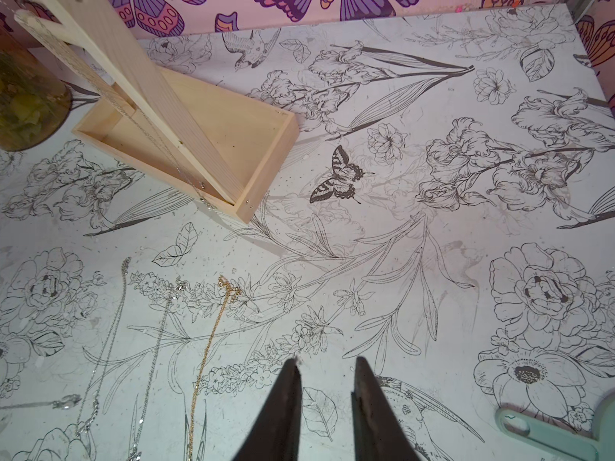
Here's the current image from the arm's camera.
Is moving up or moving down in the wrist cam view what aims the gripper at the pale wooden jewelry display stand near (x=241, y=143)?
up
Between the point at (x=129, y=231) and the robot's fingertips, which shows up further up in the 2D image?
the point at (x=129, y=231)
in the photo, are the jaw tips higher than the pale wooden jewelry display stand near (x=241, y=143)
no
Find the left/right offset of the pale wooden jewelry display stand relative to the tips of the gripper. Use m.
0.125 meters left
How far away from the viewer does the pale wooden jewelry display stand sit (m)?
approx. 0.388 meters
